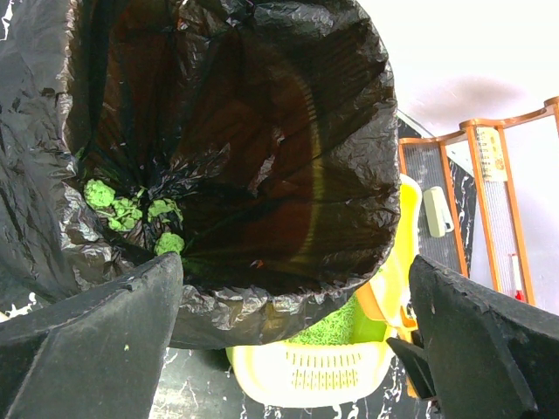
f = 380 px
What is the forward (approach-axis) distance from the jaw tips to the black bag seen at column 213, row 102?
Around 28.4 cm to go.

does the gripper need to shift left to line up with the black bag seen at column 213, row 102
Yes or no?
yes

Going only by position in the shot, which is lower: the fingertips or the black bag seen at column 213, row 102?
The fingertips are lower in the shot.

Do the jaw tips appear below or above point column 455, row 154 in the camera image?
The jaw tips appear below point column 455, row 154 in the camera image.

